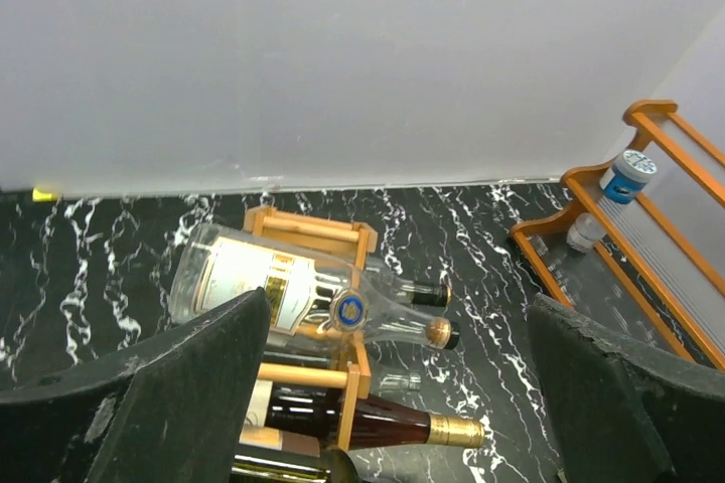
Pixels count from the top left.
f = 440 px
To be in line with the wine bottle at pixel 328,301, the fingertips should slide 5.8 centimeters left.
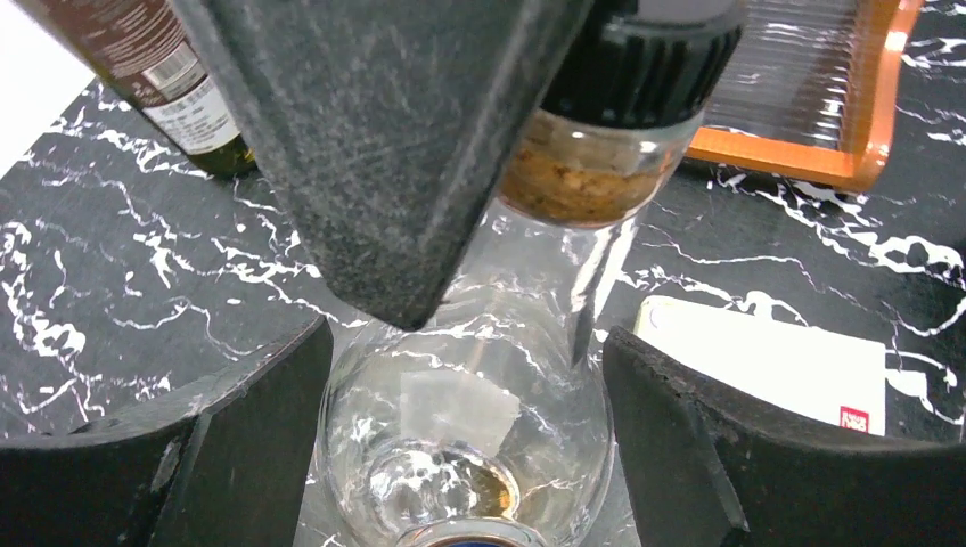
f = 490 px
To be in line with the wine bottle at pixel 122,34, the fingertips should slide 19.0 centimeters left.
